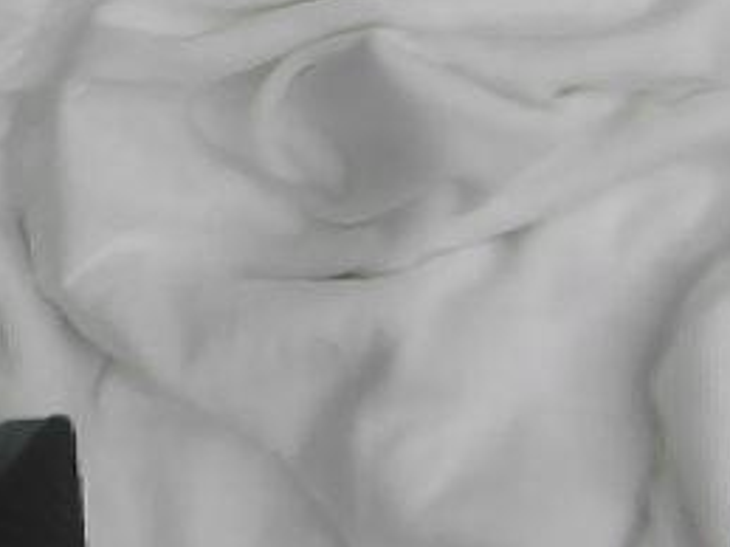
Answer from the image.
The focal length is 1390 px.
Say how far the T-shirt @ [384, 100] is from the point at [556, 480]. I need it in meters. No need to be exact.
about 0.08 meters
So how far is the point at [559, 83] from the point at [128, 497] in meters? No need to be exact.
about 0.12 meters
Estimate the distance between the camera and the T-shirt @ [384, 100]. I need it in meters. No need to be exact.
about 0.28 meters
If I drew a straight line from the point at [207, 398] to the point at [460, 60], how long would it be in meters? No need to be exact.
about 0.09 meters
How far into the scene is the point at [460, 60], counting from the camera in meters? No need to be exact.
about 0.28 meters
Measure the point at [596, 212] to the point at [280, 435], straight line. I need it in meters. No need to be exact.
about 0.08 meters
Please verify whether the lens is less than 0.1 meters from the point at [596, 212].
no
